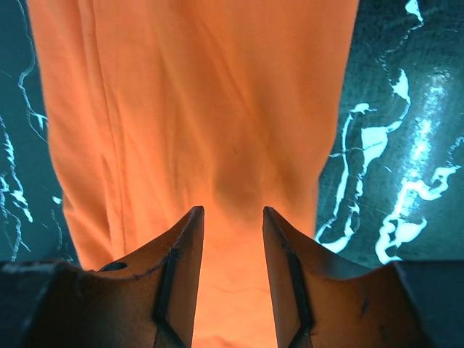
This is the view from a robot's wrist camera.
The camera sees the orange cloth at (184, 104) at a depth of 14.5 cm.
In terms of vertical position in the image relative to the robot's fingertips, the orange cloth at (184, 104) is further up.
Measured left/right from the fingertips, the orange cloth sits 2.4 cm to the left.
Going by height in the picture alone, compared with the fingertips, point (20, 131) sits higher.
